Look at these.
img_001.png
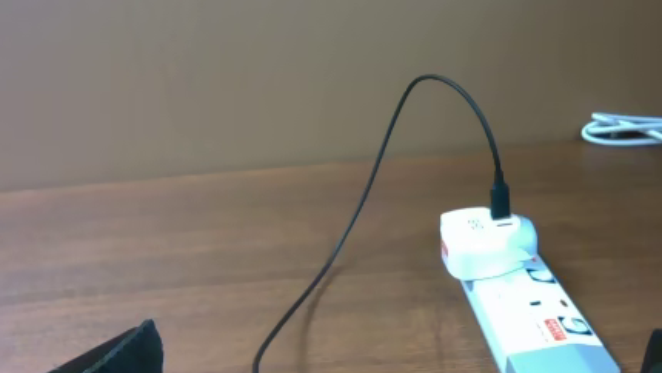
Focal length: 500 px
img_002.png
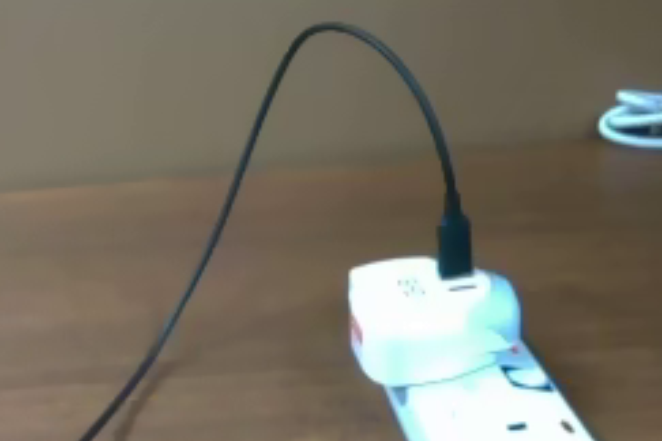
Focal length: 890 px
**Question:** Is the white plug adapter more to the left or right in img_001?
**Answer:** Right

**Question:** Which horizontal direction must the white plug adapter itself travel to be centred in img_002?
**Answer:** Left

